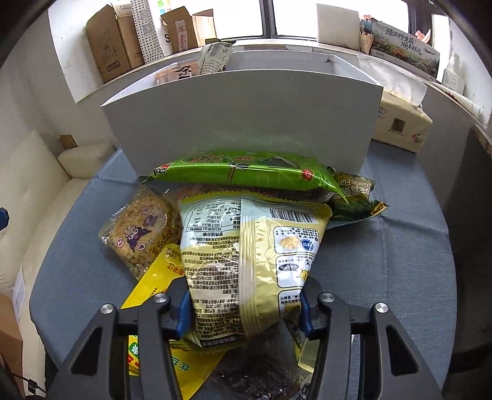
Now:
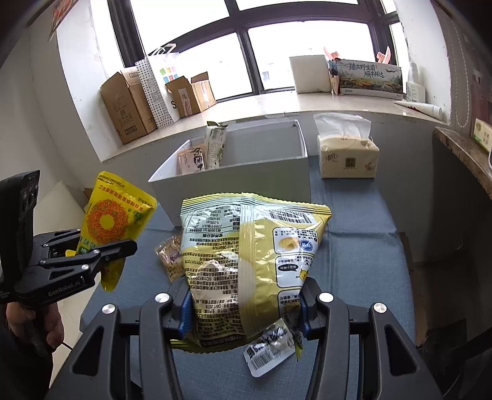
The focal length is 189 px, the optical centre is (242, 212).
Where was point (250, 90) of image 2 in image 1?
[260, 33]
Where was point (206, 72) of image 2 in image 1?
[211, 10]
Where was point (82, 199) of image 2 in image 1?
[57, 148]
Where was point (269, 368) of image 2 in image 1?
out of view
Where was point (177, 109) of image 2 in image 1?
[171, 43]
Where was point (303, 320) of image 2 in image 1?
on the gripper
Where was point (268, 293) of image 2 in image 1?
moved
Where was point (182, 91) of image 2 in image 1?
[180, 24]
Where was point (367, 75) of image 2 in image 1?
[403, 46]
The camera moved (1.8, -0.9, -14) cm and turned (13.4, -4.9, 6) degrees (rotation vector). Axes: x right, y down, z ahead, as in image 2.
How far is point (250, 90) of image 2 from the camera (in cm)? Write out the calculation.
In image 1: (260, 33)
Lens distortion: too large to triangulate
Estimated depth: about 89.8 cm
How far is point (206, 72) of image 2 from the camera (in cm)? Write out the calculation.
In image 1: (211, 10)
Lens distortion: too large to triangulate
Estimated depth: about 83.4 cm
